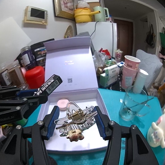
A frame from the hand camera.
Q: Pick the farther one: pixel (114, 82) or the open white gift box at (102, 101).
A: pixel (114, 82)
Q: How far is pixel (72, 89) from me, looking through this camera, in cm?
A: 30.7
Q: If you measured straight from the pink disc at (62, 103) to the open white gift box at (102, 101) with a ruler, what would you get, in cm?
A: 15.3
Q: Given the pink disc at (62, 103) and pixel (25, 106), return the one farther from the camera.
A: pink disc at (62, 103)
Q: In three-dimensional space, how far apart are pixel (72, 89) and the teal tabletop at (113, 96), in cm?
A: 19.3
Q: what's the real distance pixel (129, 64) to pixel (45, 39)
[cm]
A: 63.2
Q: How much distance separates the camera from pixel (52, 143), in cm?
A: 17.8
